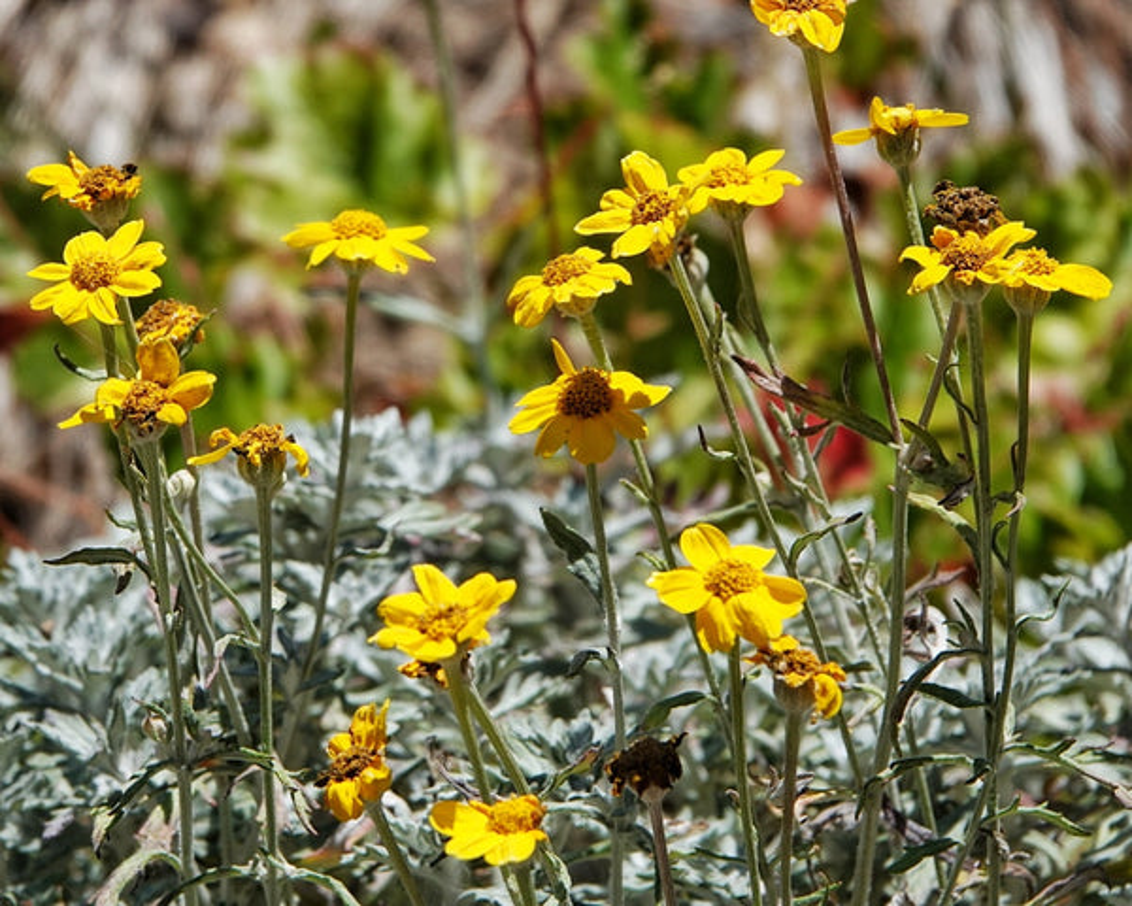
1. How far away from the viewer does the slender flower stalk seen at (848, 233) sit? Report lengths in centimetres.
53.3 centimetres
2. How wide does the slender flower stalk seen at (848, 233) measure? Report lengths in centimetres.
0.3 centimetres
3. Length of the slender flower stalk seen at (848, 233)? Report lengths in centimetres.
9.6 centimetres
